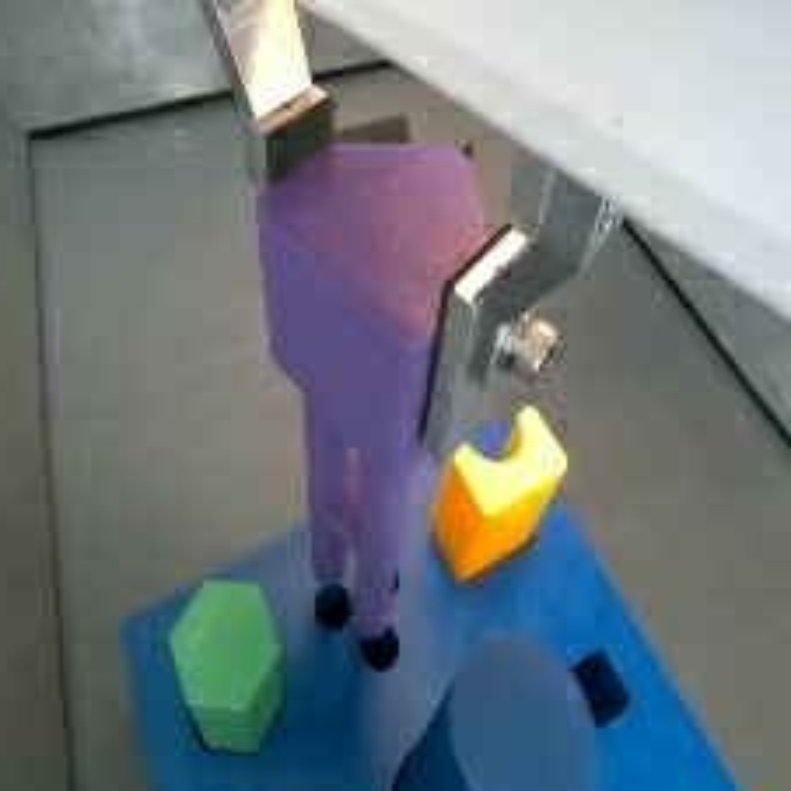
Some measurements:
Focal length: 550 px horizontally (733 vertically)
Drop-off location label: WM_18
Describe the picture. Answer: A metal gripper holds a purple pronged piece over a blue board with holes, which also has green, yellow and blue pieces on it.
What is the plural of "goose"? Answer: The plural of "goose" is "geese".
Let's figure out how wide the green hexagonal peg at (229, 659) is. In millimeters, please. A rough figure will do. Answer: about 36 mm
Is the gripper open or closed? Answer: The gripper is partly open, with its jaws on either side of a purple piece.
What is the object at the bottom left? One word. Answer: Block
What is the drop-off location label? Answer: The drop-off location label is WM_18.
